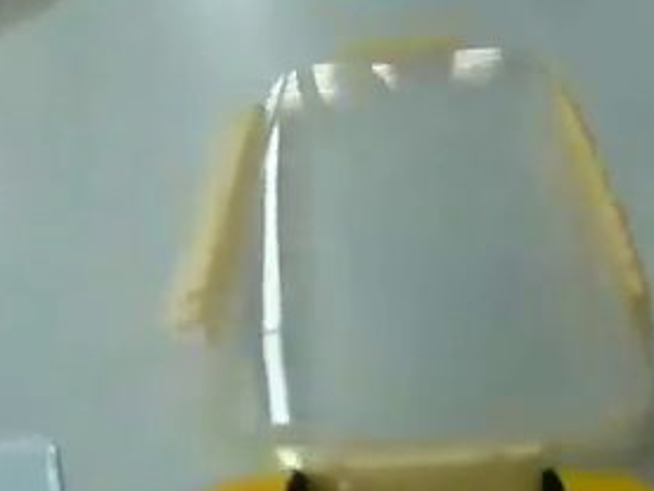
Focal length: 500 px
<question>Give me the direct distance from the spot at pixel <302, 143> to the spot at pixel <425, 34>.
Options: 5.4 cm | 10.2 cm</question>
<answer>10.2 cm</answer>
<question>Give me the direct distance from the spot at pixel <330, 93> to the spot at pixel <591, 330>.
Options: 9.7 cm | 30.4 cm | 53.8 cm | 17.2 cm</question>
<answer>17.2 cm</answer>
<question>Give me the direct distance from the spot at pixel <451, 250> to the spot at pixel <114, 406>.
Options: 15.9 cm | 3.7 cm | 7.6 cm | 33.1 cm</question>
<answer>15.9 cm</answer>
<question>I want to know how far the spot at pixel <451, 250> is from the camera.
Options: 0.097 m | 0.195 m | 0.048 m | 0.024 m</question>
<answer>0.195 m</answer>
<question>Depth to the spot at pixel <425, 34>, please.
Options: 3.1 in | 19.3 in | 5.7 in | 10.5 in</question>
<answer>10.5 in</answer>
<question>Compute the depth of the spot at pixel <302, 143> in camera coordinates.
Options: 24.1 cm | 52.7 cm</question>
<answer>24.1 cm</answer>
